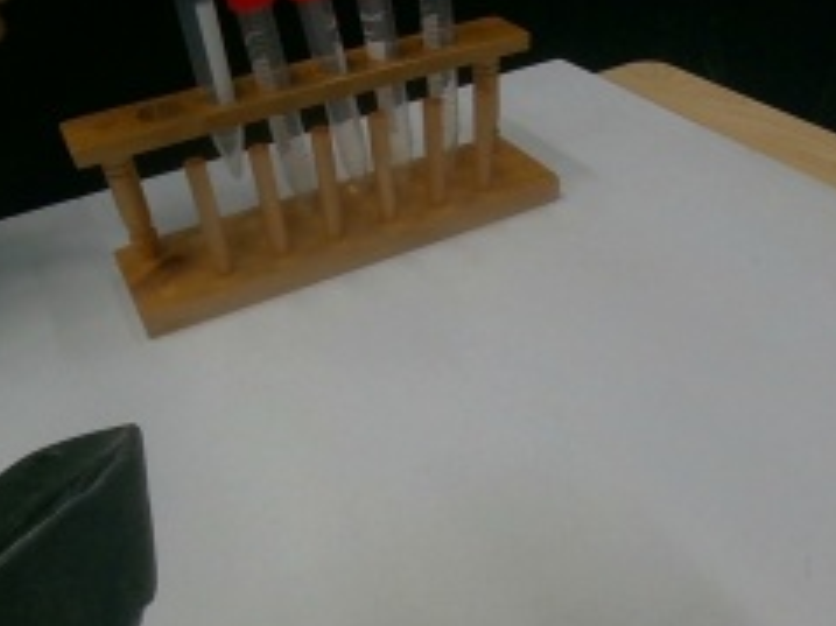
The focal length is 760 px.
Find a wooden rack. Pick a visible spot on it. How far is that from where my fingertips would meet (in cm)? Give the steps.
Where the fingertips would meet: pixel (503, 456), depth ≈ 11.2 cm
Wooden rack: pixel (211, 267), depth ≈ 38.5 cm
Forward = object depth - fingertip depth = 38.5 - 11.2 = 27.3 cm
Right of the fingertips ≈ -12.6 cm
Down from the fingertips ≈ -8.0 cm
Straight-line distance = √(forward² + right² + down²) = √(27.3² + (-12.6)² + (-8.0)²) = 31.1 cm
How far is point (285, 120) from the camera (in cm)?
38.8
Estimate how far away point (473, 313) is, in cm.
36.9
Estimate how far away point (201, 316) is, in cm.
37.4
